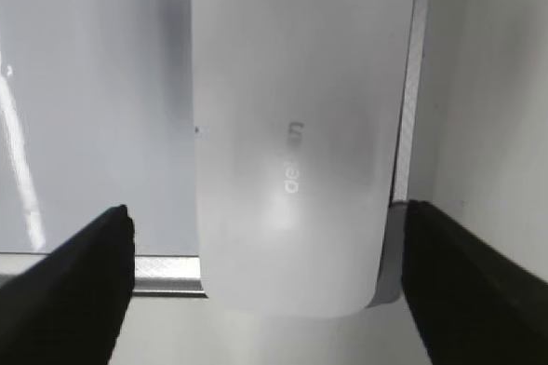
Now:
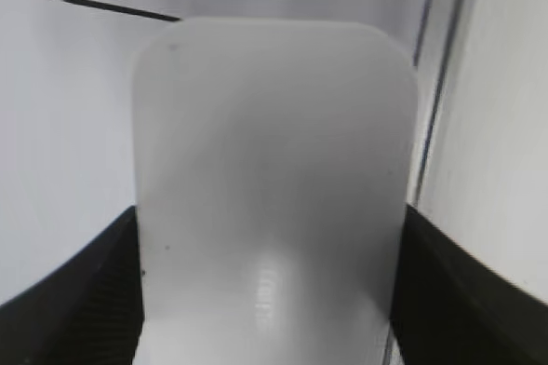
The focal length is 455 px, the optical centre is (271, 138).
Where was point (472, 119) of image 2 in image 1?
out of view
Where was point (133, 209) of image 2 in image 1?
on the gripper
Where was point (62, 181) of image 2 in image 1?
out of view
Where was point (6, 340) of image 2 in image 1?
on the gripper
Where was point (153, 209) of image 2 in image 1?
moved
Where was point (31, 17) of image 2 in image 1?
out of view
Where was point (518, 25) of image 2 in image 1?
out of view
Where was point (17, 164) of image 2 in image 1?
out of view
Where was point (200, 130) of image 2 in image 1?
out of view
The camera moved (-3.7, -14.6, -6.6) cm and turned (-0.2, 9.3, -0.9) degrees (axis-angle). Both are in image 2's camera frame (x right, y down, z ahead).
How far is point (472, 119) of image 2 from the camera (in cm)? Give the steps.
Same point in image 1: out of view, so can't triangulate
Depth by eye ≈ 19.9 cm
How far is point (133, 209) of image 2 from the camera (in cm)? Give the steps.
Same point in image 1: it moves with the camera, so can't triangulate
Depth by eye ≈ 11.4 cm
